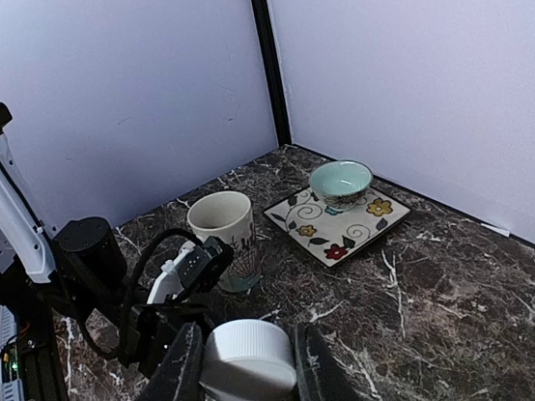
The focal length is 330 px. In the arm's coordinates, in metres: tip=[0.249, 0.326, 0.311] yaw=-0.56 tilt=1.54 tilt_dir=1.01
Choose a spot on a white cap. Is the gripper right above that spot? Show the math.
White cap: at (248, 364)
Spot straight below the gripper: (248, 337)
Error right in the image ≈ 0.002 m
Error up in the image ≈ -0.014 m
Image right, in the arm's axes = (cos(yaw), sin(yaw)) = (cos(-0.56), sin(-0.56)) = (0.847, -0.531)
Image up, in the arm's axes = (-sin(yaw), cos(yaw)) = (0.531, 0.847)
Move = error right × image right + error up × image up = 0.002 × (0.847, -0.531) + (-0.014) × (0.531, 0.847) = (-0.006, -0.013) m
New position = tip + move = (0.249, 0.326) + (-0.006, -0.013) = (0.243, 0.313) m
Distance to move = √((-0.006)² + (-0.013)²) = 0.014 m
Lined up (within 0.02 m)? 0.014 < 0.02, so yes
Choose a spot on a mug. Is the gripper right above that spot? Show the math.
Mug: at (222, 214)
Spot straight below the gripper: (248, 337)
Error right in the image ≈ -0.073 m
Error up in the image ≈ 0.356 m
Image right, in the arm's axes = (cos(yaw), sin(yaw)) = (cos(-0.56), sin(-0.56)) = (0.847, -0.531)
Image up, in the arm's axes = (-sin(yaw), cos(yaw)) = (0.531, 0.847)
Move = error right × image right + error up × image up = -0.073 × (0.847, -0.531) + 0.356 × (0.531, 0.847) = (0.127, 0.340) m
New position = tip + move = (0.249, 0.326) + (0.127, 0.340) = (0.376, 0.666) m
Distance to move = √(0.127² + 0.340²) = 0.363 m
Lined up (within 0.02 m)? 0.363 ≥ 0.02, so no
